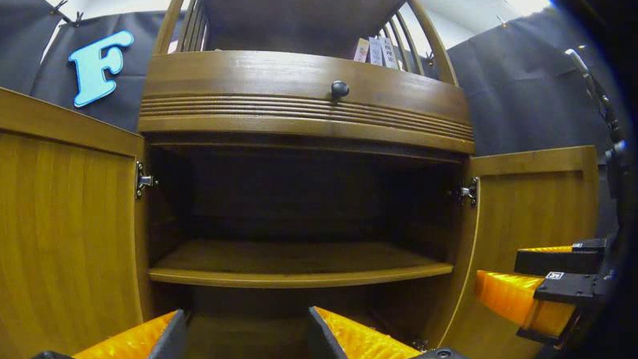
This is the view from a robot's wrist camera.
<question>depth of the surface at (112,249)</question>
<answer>It's 22.7 centimeters away.</answer>
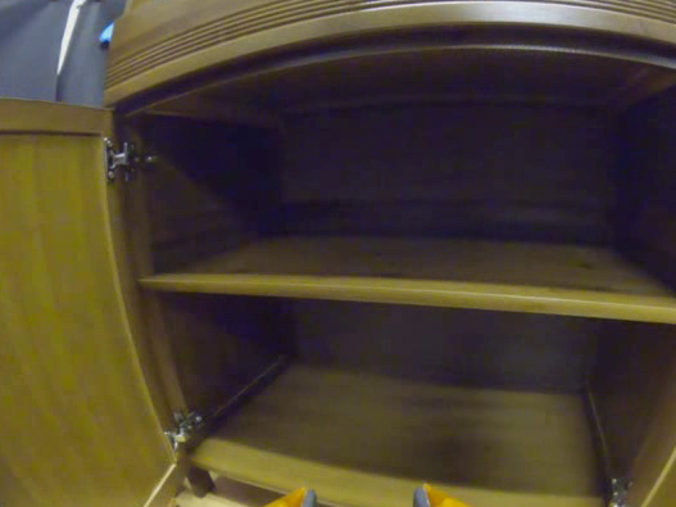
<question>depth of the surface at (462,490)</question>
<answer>It's 37.3 centimeters away.</answer>
